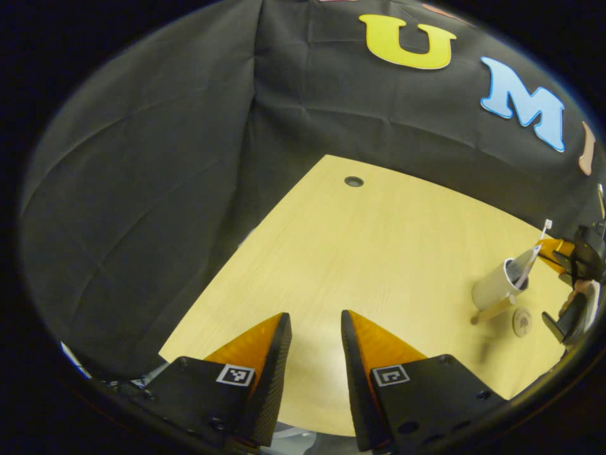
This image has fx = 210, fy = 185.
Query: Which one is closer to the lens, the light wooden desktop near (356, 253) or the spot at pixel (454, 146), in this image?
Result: Going with the light wooden desktop near (356, 253).
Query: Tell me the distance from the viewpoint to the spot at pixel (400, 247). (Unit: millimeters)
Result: Approximately 391 millimetres.
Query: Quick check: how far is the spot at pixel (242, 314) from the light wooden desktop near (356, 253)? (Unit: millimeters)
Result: It comes to 250 millimetres.
